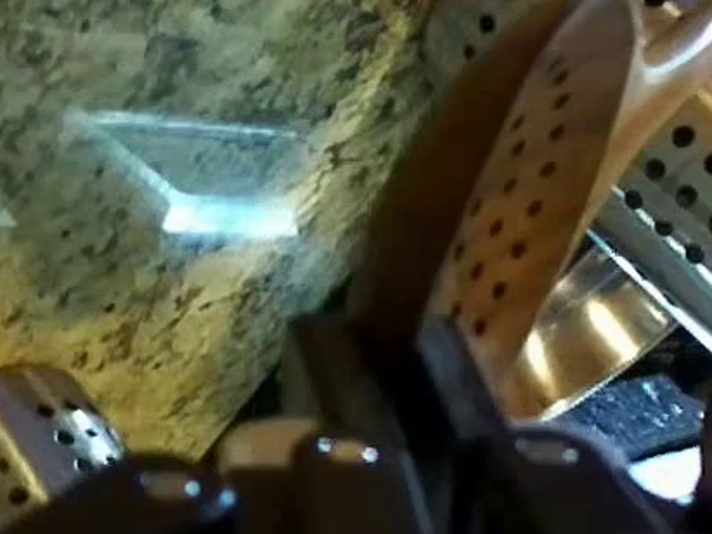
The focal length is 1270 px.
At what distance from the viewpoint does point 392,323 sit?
169mm

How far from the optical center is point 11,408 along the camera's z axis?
0.487 metres

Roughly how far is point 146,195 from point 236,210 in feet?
0.197

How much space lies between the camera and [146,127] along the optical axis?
454mm

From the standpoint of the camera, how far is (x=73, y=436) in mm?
496

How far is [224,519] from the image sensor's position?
116 mm

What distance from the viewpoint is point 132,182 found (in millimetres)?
472

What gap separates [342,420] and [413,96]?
17.56 inches

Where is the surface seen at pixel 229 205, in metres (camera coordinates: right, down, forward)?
(-0.054, -0.026, 0.531)

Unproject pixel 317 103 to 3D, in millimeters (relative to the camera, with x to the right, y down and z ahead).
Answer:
(-17, -66, 521)

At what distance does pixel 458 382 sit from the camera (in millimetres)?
152

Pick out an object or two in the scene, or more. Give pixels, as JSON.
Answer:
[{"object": "spoon", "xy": [548, 170]}]

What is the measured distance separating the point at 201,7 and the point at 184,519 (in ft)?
1.104

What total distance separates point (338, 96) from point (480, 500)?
409 mm

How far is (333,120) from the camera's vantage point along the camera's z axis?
0.541 meters
